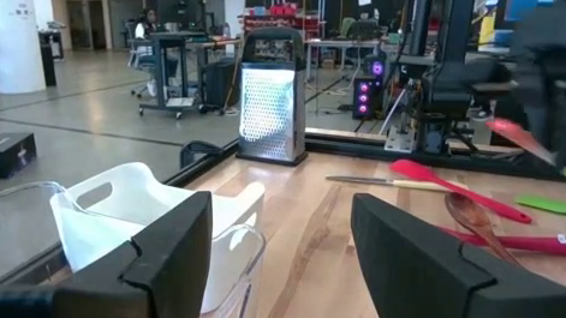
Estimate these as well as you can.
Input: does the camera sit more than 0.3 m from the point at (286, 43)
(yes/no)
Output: Yes
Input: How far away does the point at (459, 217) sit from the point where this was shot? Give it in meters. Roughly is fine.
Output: The depth is 0.42 m.
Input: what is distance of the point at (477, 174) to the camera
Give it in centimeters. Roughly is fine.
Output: The point at (477, 174) sits about 51 cm away.
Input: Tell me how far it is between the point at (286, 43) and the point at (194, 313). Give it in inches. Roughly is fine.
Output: Roughly 24 in in a straight line.
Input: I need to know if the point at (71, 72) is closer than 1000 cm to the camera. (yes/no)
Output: Yes
